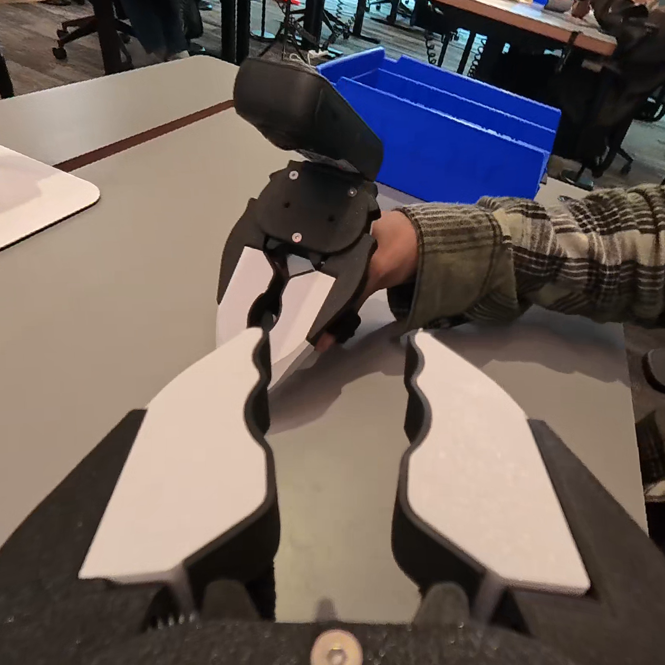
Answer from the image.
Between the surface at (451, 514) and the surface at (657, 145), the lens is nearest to the surface at (451, 514).
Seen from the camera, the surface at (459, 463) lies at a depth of three inches.
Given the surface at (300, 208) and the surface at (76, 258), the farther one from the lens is the surface at (76, 258).
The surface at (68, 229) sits fifteen inches from the camera.
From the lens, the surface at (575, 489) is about three inches away.
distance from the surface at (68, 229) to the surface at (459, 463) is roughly sixteen inches
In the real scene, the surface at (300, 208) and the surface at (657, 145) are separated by one hundred eighty-eight inches, point to point.
